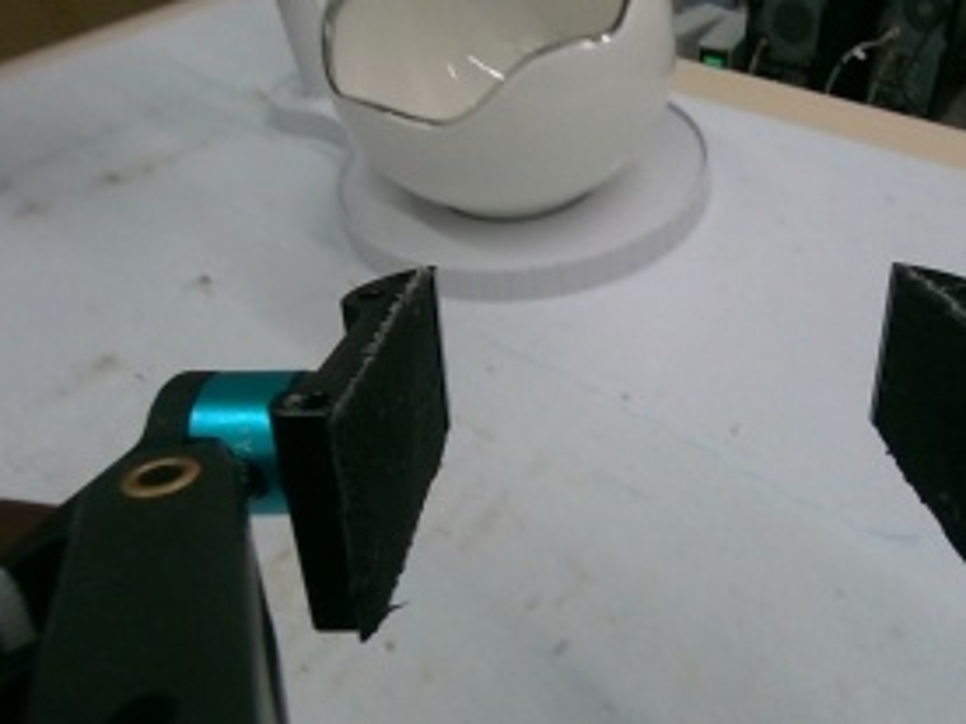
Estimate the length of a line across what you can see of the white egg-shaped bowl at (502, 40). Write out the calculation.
Real size ≈ 12.5 cm
Edge pixels: (330, 80), (666, 80)
Size in the image = 666 - 330 = 336 px
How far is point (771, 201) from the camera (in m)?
0.332
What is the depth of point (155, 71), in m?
0.479
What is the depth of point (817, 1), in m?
1.422
